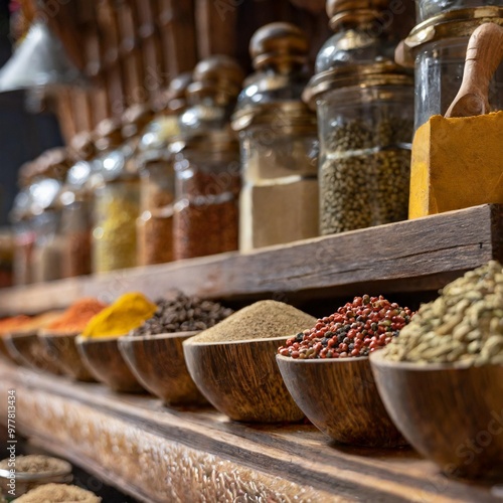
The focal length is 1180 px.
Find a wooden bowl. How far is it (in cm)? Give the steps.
Location: (340, 399)
Opposite edges: (277, 355), (402, 445)
Size in the image = sqrt((402 - 277)**2 + (445 - 355)**2) = 154 px
Real size ~ 11.4 cm
Distance from the camera = focal length * real size / size in the image = 1180 * 11.4 / 154 = 87.4 cm
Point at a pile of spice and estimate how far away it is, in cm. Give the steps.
Location: (350, 330)
Opposite edges: (279, 353), (410, 311)
Size in the image = sqrt((410 - 279)**2 + (353 - 311)**2) = 138 px
Real size ~ 10.6 cm
Distance from the camera = focal length * real size / size in the image = 1180 * 10.6 / 138 = 90.6 cm
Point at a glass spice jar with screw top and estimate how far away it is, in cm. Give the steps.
Location: (277, 142)
Opposite edges: (277, 23), (277, 242)
Size in the image = 242 - 23 = 219 px
Real size ~ 23.2 cm
Distance from the camera = focal length * real size / size in the image = 1180 * 23.2 / 219 = 125.0 cm
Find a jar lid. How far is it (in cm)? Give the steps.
Location: (357, 78)
Opposite edges: (306, 88), (411, 71)
Size in the image = sqrt((411 - 306)**2 + (88 - 71)**2) = 106 px
Real size ~ 10.0 cm
Distance from the camera = focal length * real size / size in the image = 1180 * 10.0 / 106 = 111.3 cm
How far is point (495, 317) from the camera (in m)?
0.769
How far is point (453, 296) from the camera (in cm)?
81.0
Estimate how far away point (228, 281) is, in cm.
125.3
